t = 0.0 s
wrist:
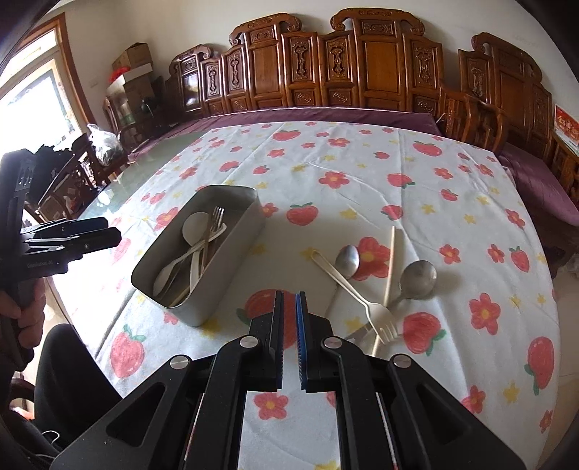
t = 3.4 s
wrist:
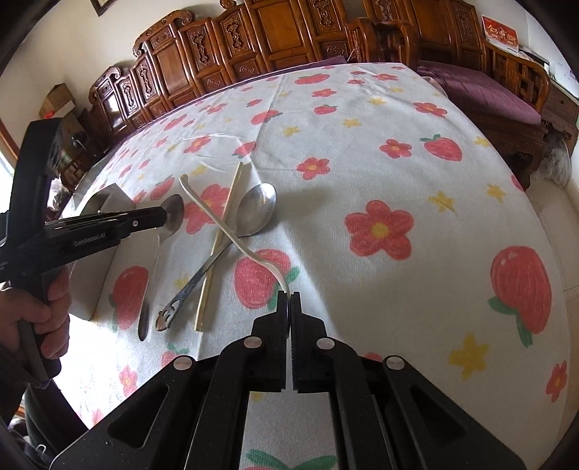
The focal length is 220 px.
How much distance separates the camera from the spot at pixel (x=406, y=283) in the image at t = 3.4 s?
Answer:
roughly 13.4 cm
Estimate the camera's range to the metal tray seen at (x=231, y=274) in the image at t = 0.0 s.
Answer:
roughly 28.3 cm
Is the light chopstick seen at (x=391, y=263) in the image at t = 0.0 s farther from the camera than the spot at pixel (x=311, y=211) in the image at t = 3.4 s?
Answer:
yep
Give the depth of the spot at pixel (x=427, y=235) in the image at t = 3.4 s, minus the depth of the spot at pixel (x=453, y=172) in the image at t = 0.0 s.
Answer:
-21.9 cm
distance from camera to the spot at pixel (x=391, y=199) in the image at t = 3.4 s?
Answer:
roughly 17.4 cm
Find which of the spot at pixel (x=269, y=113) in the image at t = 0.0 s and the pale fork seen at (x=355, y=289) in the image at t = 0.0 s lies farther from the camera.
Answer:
the spot at pixel (x=269, y=113) in the image at t = 0.0 s
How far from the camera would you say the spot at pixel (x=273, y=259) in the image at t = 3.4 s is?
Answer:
roughly 17.5 cm
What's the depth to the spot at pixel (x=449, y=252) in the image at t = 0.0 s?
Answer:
roughly 25.1 cm
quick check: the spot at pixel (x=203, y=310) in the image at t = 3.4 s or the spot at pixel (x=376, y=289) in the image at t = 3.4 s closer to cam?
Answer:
the spot at pixel (x=376, y=289) in the image at t = 3.4 s
